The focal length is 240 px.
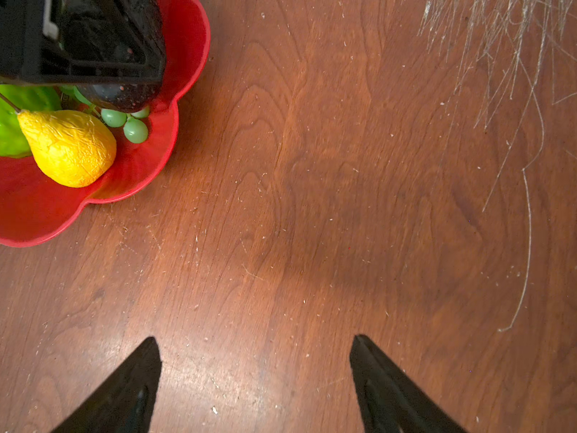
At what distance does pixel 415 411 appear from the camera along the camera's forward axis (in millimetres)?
66

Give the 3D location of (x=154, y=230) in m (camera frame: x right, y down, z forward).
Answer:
(-0.116, 0.011, 0.196)

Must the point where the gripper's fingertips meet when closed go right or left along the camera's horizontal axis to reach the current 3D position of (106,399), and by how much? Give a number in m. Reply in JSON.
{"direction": "left", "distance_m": 0.034}

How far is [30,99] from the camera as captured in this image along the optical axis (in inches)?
6.17

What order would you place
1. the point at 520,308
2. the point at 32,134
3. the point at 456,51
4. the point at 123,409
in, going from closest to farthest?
the point at 123,409 < the point at 32,134 < the point at 520,308 < the point at 456,51

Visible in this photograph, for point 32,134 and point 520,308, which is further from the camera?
point 520,308

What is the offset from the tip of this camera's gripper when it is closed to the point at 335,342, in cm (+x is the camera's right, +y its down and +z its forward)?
(4.8, 4.1, 9.8)

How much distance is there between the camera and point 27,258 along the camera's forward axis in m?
0.189

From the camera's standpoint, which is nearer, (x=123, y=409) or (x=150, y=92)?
(x=123, y=409)

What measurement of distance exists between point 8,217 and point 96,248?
0.061 metres

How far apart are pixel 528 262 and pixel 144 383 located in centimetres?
25.8

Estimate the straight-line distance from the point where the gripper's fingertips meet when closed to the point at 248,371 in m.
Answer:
0.114

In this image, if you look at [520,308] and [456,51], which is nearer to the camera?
[520,308]

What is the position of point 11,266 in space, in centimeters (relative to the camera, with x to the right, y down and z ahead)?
(-24.9, 4.2, 18.7)

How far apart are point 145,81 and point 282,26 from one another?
0.469 feet

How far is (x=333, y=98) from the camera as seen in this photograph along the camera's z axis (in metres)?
0.215

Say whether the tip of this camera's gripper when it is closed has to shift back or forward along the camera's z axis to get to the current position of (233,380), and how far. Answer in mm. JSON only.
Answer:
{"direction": "forward", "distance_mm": 91}

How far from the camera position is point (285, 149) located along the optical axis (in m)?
0.209

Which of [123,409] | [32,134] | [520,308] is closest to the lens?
[123,409]

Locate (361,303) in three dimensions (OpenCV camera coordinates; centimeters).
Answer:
(5.4, 6.2, 19.7)

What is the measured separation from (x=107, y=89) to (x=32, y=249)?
0.532ft

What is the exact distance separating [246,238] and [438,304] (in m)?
0.152

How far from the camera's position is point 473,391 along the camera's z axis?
19.3 cm

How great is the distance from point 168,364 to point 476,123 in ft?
1.005

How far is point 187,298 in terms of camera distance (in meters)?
0.191

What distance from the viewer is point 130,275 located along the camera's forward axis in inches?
7.51

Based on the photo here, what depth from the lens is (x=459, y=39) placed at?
226 mm
